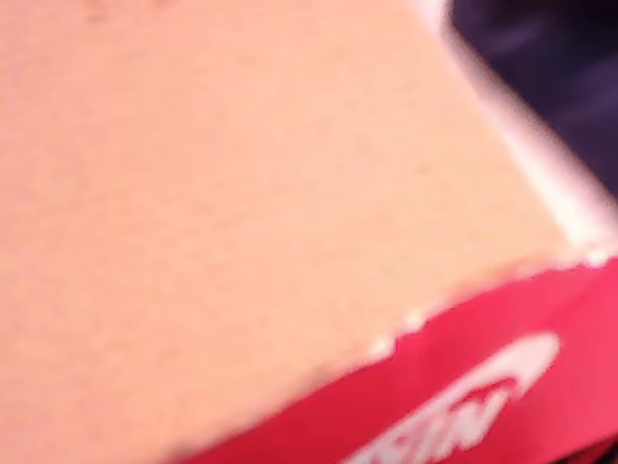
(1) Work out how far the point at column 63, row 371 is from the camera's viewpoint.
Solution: approx. 76 millimeters
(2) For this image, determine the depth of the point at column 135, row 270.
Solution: approx. 81 millimeters
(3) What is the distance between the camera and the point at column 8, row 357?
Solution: approx. 77 millimeters
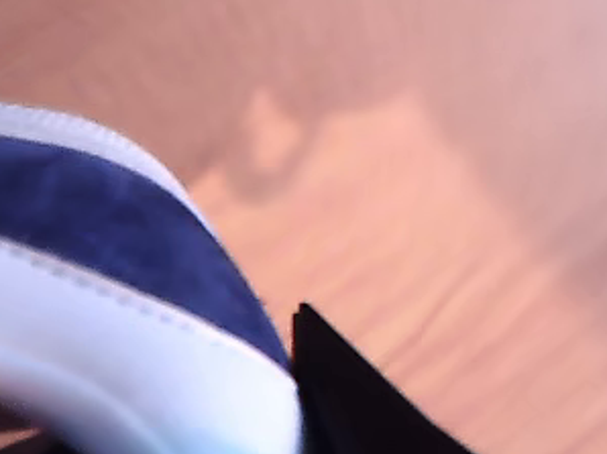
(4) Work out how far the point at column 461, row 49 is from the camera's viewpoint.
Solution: approx. 250 millimeters
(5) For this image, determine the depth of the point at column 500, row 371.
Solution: approx. 269 millimeters
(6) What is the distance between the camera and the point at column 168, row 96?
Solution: approx. 226 millimeters
